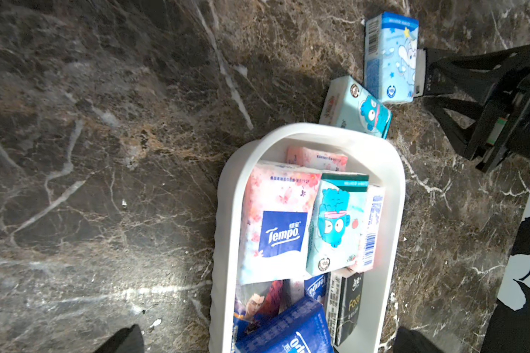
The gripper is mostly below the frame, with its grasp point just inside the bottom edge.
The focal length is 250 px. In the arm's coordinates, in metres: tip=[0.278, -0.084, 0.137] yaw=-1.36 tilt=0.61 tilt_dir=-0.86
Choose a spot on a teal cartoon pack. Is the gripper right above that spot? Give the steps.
Teal cartoon pack: at (340, 201)
Going straight down, the gripper lands at: (221, 276)
Gap right in the picture ≈ 0.091 m
Gap up in the picture ≈ 0.033 m
Picture right, in the arm's axes = (cos(yaw), sin(yaw)) = (cos(-1.36), sin(-1.36)) = (0.209, -0.978)
Picture up, in the arm's axes = (-sin(yaw), cos(yaw)) = (0.978, 0.209)
Move = gap right × picture right + gap up × picture up = 0.091 × (0.209, -0.978) + 0.033 × (0.978, 0.209) = (0.051, -0.082) m
Goal = tip + move = (0.278, -0.084) + (0.051, -0.082) = (0.329, -0.166) m
Length of the move = √(0.051² + (-0.082)²) = 0.097 m
Lined up (within 0.02 m)? 0.097 ≥ 0.02, so no
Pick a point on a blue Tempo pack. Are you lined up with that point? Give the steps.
Blue Tempo pack: at (286, 352)
Going straight down, the gripper lands at: (221, 276)
Gap right in the picture ≈ 0.048 m
Gap up in the picture ≈ -0.071 m
Picture right, in the arm's axes = (cos(yaw), sin(yaw)) = (cos(-1.36), sin(-1.36)) = (0.209, -0.978)
Picture up, in the arm's axes = (-sin(yaw), cos(yaw)) = (0.978, 0.209)
Move = gap right × picture right + gap up × picture up = 0.048 × (0.209, -0.978) + (-0.071) × (0.978, 0.209) = (-0.059, -0.062) m
Goal = tip + move = (0.278, -0.084) + (-0.059, -0.062) = (0.219, -0.146) m
Length of the move = √((-0.059)² + (-0.062)²) = 0.086 m
Lined up (within 0.02 m)? 0.086 ≥ 0.02, so no
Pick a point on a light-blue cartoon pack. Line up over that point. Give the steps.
Light-blue cartoon pack: at (392, 30)
Going straight down, the gripper lands at: (221, 276)
Gap right in the picture ≈ 0.182 m
Gap up in the picture ≈ 0.169 m
Picture right, in the arm's axes = (cos(yaw), sin(yaw)) = (cos(-1.36), sin(-1.36)) = (0.209, -0.978)
Picture up, in the arm's axes = (-sin(yaw), cos(yaw)) = (0.978, 0.209)
Move = gap right × picture right + gap up × picture up = 0.182 × (0.209, -0.978) + 0.169 × (0.978, 0.209) = (0.203, -0.143) m
Goal = tip + move = (0.278, -0.084) + (0.203, -0.143) = (0.481, -0.227) m
Length of the move = √(0.203² + (-0.143)²) = 0.248 m
Lined up to begin with (within 0.02 m)? 0.248 ≥ 0.02, so no
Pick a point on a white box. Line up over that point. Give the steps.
White box: at (375, 159)
Going straight down, the gripper lands at: (221, 276)
Gap right in the picture ≈ 0.143 m
Gap up in the picture ≈ 0.059 m
Picture right, in the arm's axes = (cos(yaw), sin(yaw)) = (cos(-1.36), sin(-1.36)) = (0.209, -0.978)
Picture up, in the arm's axes = (-sin(yaw), cos(yaw)) = (0.978, 0.209)
Move = gap right × picture right + gap up × picture up = 0.143 × (0.209, -0.978) + 0.059 × (0.978, 0.209) = (0.088, -0.128) m
Goal = tip + move = (0.278, -0.084) + (0.088, -0.128) = (0.366, -0.212) m
Length of the move = √(0.088² + (-0.128)²) = 0.155 m
Lined up to begin with (within 0.02 m)? 0.155 ≥ 0.02, so no
